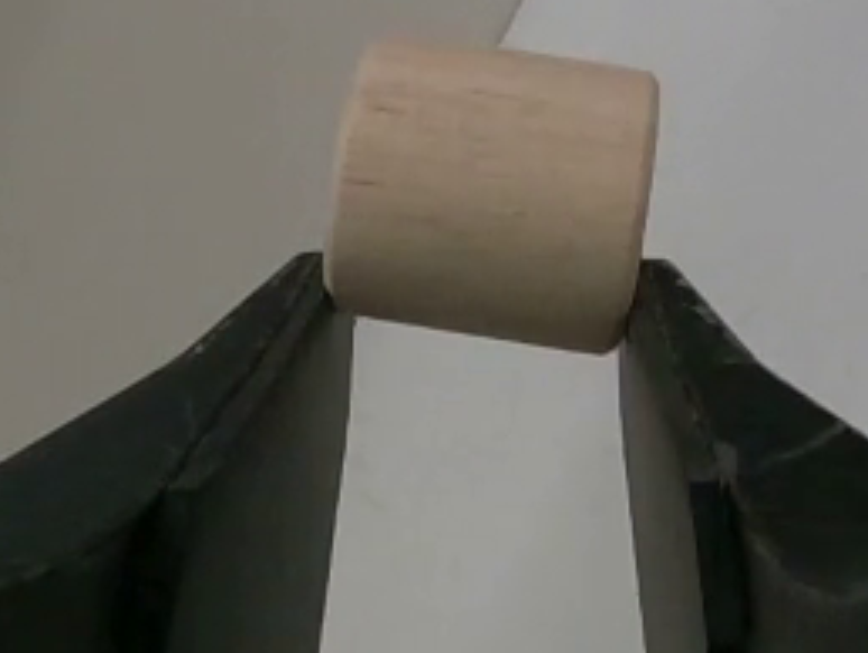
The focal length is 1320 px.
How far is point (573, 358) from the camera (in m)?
0.568
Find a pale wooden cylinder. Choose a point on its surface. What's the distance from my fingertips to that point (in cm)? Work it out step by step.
Where the fingertips would meet: at (479, 287), depth ~ 14.9 cm
Pale wooden cylinder: at (496, 193), depth ~ 12.0 cm
Ahead = object depth - fingertip depth = 12.0 - 14.9 = -2.9 cm
Right of the fingertips ~ 0.3 cm
Down from the fingertips ~ -1.2 cm
Distance = sqrt(ahead**2 + right**2 + down**2) = sqrt((-2.9)**2 + 0.3**2 + (-1.2)**2) = 3.2 cm
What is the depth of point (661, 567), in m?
0.106
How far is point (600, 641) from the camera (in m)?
0.516
